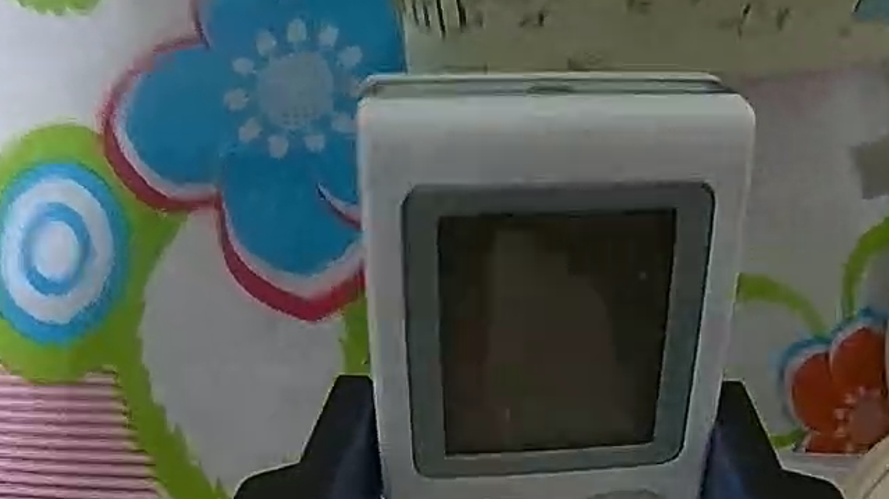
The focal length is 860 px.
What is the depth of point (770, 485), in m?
0.092
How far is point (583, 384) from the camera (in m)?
0.098
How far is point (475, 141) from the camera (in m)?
0.086
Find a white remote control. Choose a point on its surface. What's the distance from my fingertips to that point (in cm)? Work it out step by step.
Where the fingertips would meet: at (530, 400), depth ≈ 13.1 cm
White remote control: at (550, 227), depth ≈ 8.9 cm
Ahead = object depth − fingertip depth = 8.9 − 13.1 = -4.2 cm
Right of the fingertips ≈ 0.2 cm
Down from the fingertips ≈ -3.0 cm
Distance = √(ahead² + right² + down²) = √((-4.2)² + 0.2² + (-3.0)²) = 5.2 cm
